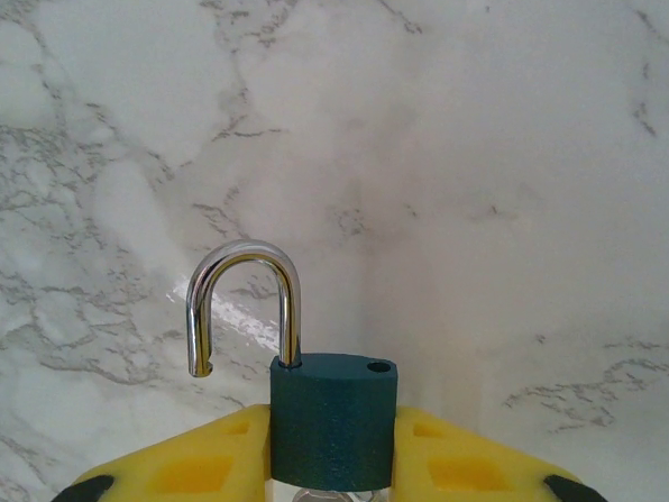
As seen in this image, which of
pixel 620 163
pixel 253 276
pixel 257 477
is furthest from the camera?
pixel 253 276

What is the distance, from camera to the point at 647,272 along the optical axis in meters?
0.092

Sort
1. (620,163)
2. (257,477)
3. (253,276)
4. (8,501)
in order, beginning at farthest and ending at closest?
(8,501) > (253,276) > (620,163) > (257,477)

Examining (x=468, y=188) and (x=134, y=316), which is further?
(x=134, y=316)

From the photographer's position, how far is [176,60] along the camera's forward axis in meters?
0.109

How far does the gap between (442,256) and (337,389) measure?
40mm

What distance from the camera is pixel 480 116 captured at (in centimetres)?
9.5

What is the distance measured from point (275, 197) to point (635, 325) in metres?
0.085

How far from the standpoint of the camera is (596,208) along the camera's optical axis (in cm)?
9.2

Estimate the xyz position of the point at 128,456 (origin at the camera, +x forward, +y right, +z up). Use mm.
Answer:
(69, -33, -33)

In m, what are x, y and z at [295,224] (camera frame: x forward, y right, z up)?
(0.108, -0.009, 0.006)

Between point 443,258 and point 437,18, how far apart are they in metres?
0.052

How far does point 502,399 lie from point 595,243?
40 millimetres

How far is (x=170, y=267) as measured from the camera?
11.7 cm

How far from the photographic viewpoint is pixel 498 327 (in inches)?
3.93

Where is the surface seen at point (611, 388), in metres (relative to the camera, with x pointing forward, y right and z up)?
(0.096, 0.060, -0.030)

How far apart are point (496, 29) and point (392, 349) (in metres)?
0.074

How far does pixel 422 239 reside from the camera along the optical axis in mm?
101

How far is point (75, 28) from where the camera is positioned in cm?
11.4

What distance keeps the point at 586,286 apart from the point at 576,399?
0.084ft

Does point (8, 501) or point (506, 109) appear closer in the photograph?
point (506, 109)

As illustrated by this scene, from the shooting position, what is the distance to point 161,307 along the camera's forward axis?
0.390 ft

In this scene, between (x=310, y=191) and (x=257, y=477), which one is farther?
(x=310, y=191)
